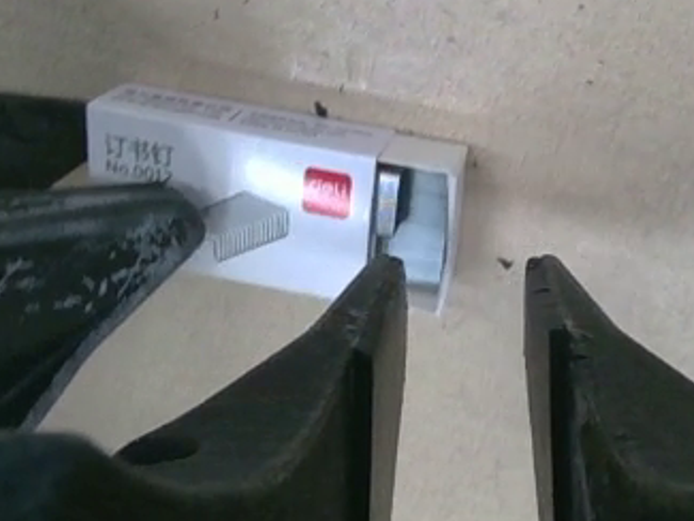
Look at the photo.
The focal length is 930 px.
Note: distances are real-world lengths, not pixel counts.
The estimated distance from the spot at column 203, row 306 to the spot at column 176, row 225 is 5 centimeters.
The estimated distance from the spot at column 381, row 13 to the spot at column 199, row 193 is 5 centimeters.
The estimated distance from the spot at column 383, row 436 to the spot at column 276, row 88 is 8 centimeters.
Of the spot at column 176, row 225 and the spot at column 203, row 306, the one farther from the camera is the spot at column 203, row 306.
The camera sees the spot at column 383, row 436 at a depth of 12 centimeters.
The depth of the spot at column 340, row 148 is 16 centimeters.
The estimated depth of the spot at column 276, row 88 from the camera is 18 centimeters.
